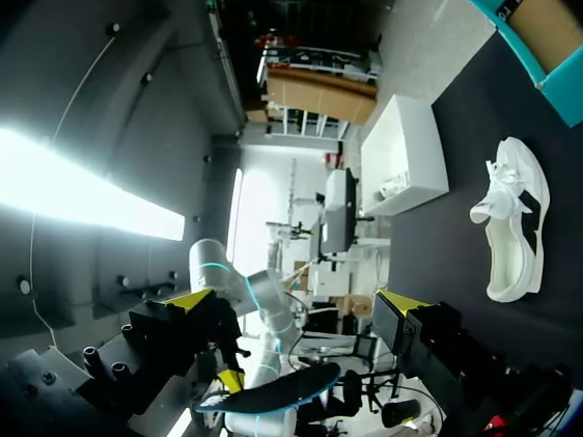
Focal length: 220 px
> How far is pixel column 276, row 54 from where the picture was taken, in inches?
Close to 104.7in.
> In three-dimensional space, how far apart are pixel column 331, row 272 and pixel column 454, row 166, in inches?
The distance is about 142.6in.
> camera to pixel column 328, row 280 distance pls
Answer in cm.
It's about 383.1cm away.
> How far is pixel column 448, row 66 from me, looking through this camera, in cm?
Maybe 116.4cm.
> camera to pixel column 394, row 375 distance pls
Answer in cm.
Pixel column 394, row 375 sits about 155.7cm away.
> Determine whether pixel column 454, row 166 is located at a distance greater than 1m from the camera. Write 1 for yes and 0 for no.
0
